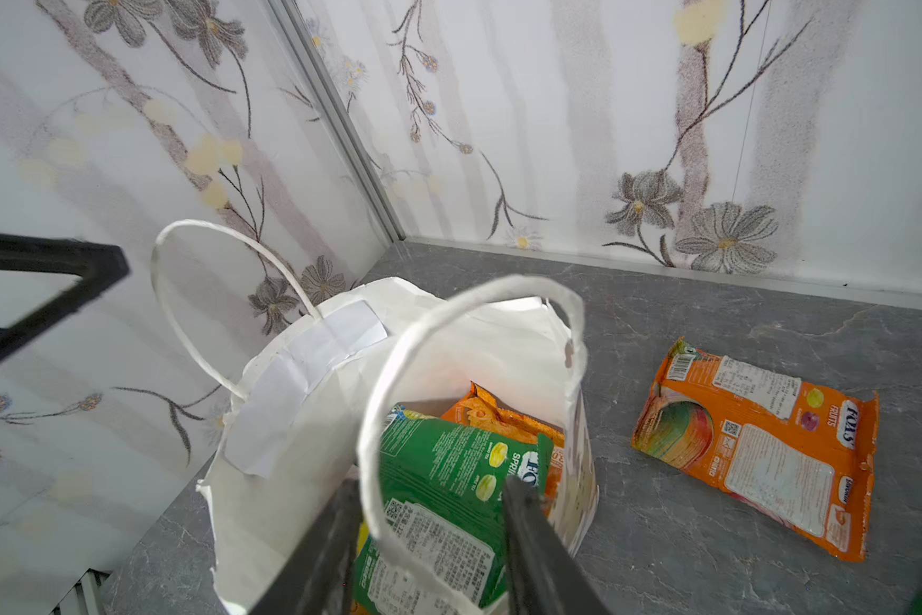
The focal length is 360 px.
<question>Suppose the robot is aiming for the green packet near x=447, y=464 but is positioned above the orange snack packet near x=768, y=435 by mistake. To fix this, should it move left or right?</question>
<answer>left</answer>
<question>From the camera's view, would pushing the orange snack packet near x=768, y=435 on its left side make it slide toward the green packet near x=447, y=464?</question>
<answer>no</answer>
